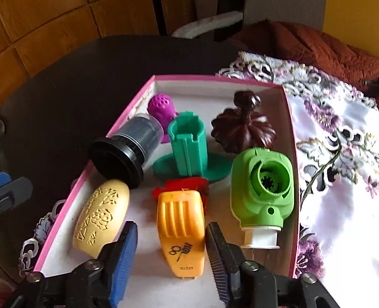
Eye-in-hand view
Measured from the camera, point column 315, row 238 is 0.147 metres away.
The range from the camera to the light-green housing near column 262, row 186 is 0.130 metres.
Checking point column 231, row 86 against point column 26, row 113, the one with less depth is point column 231, row 86.
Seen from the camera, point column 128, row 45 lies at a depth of 0.512 metres.
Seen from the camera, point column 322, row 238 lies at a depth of 0.144 metres.
